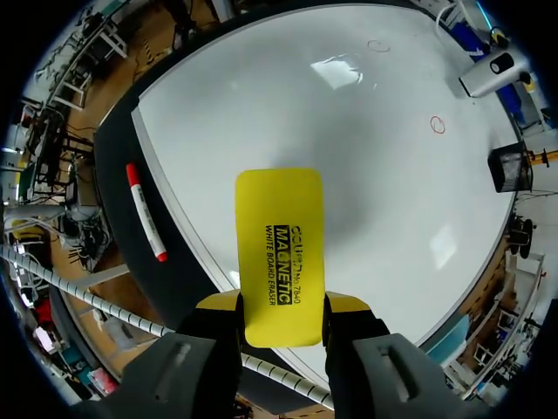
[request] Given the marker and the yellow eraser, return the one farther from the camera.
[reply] the marker
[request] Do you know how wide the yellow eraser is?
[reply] 1.7 inches
